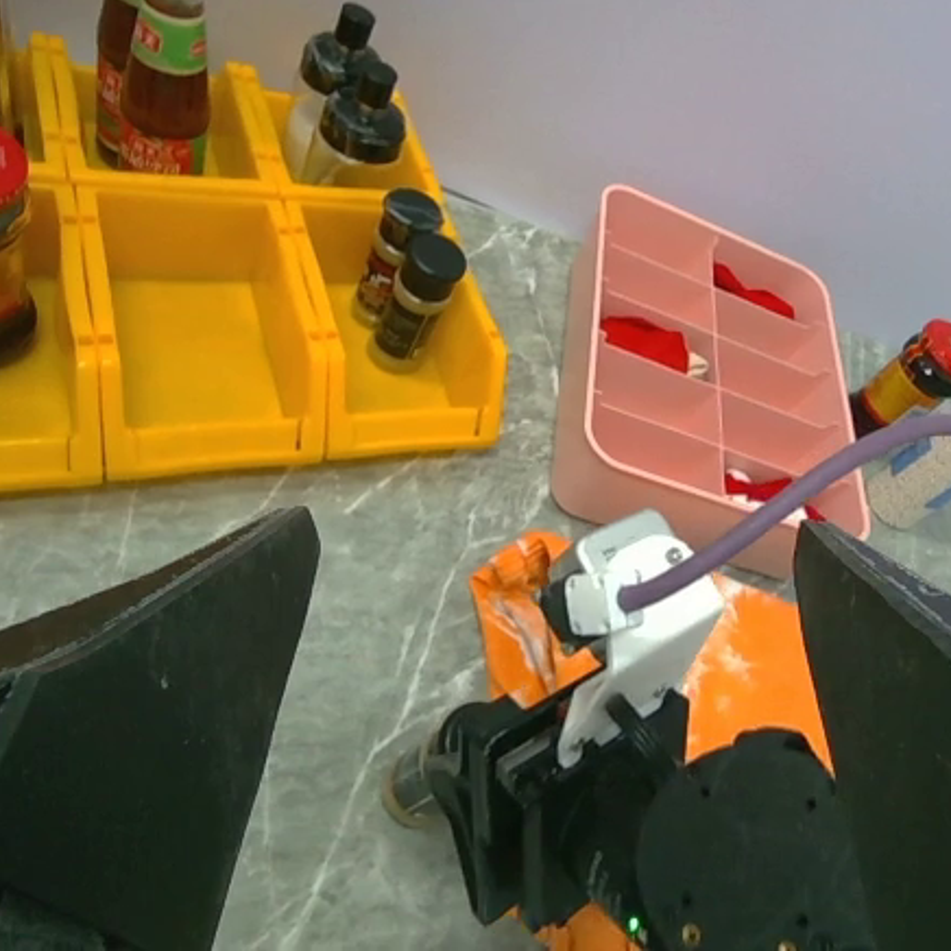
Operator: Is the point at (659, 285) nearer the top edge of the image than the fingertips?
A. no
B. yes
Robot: B
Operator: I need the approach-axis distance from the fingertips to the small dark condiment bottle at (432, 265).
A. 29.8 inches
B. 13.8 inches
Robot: B
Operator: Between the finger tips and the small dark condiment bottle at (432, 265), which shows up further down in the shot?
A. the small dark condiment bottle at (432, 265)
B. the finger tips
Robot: B
